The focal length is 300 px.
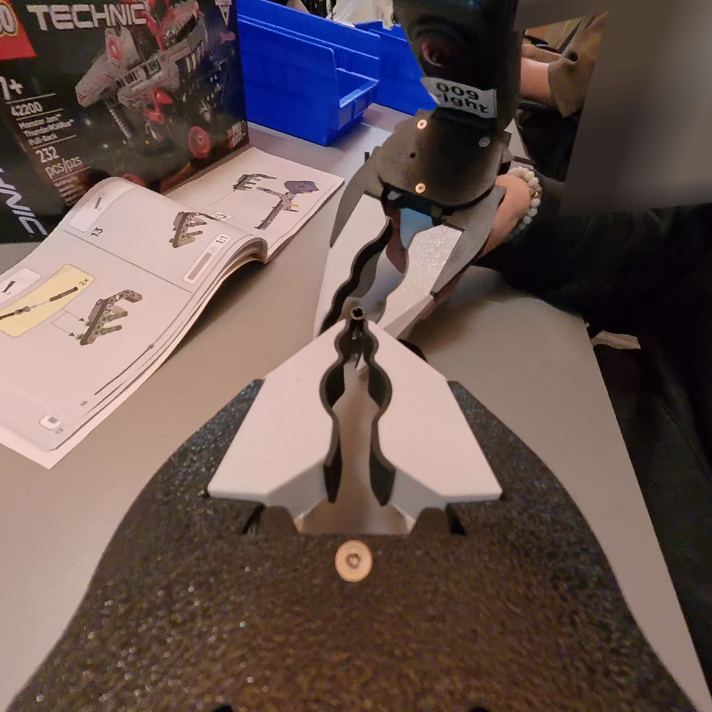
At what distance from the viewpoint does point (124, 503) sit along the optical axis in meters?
0.14

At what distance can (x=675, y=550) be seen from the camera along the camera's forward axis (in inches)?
7.67

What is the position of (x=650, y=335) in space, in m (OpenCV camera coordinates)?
(0.283, -0.020, 0.287)

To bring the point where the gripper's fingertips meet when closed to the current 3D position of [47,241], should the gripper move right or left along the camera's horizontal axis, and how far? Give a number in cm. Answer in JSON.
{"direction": "left", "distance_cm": 22.0}

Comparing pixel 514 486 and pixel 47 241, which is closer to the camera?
pixel 514 486

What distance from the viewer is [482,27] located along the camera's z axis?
10.7cm

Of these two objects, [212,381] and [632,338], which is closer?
[212,381]

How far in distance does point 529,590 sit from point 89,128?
0.34 meters

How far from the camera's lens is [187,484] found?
6.6 centimetres

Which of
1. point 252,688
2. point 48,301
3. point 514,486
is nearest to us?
point 252,688

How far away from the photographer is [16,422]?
0.15m

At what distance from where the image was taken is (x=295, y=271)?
260mm

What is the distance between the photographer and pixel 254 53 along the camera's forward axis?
36.9cm

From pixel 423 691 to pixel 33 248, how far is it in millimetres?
333

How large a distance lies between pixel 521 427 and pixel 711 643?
15.1cm

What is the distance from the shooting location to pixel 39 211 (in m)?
0.21

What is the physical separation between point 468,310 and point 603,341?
0.19 metres

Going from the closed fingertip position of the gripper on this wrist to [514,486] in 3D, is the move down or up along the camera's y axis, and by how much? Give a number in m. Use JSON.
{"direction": "down", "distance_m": 0.043}

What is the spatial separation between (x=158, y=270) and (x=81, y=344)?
0.07 metres

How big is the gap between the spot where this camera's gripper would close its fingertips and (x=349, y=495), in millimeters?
89

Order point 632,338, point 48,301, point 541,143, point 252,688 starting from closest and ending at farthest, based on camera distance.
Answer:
point 252,688 → point 48,301 → point 632,338 → point 541,143

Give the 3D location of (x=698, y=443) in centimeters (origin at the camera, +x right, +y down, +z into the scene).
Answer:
(25.4, 6.5, 22.1)

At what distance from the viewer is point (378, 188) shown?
0.623 feet

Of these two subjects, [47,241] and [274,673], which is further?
[47,241]

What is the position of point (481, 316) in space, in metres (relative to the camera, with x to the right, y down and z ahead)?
(0.113, -0.036, 0.269)

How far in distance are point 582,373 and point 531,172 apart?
0.16 metres

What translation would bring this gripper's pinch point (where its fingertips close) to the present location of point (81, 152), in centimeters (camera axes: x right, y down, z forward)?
(-19.8, -13.2, 6.2)
